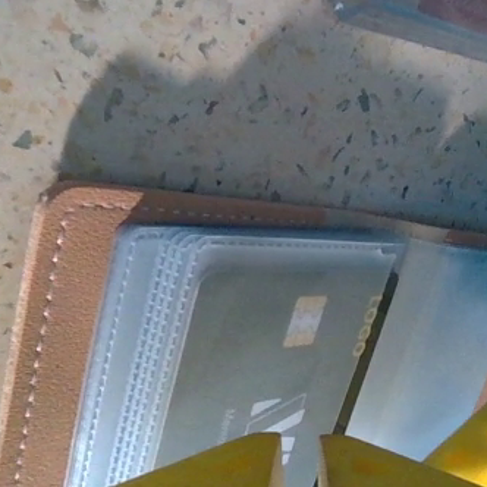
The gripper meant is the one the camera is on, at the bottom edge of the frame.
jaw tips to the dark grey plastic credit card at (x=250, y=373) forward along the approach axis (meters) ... 0.02
